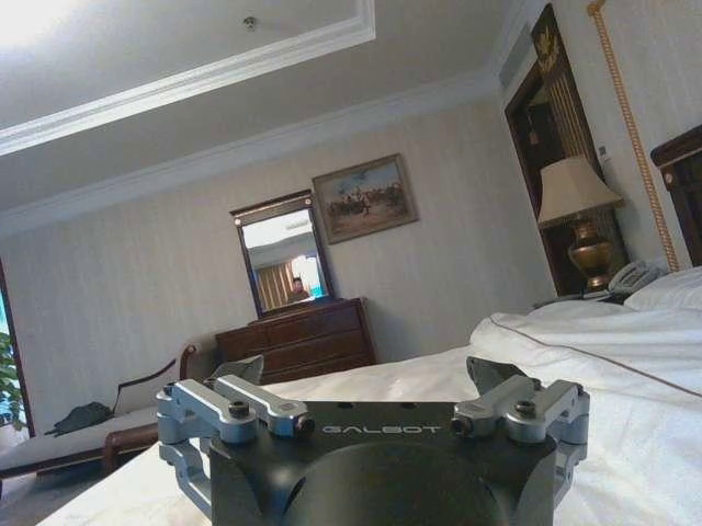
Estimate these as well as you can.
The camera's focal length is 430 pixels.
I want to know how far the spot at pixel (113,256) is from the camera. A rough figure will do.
Roughly 3.9 m from the viewpoint.
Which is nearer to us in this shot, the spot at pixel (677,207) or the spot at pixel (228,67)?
The spot at pixel (677,207).
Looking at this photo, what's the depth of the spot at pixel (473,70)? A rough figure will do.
I'd say 3.5 m.
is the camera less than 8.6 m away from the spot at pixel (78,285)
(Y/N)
Y
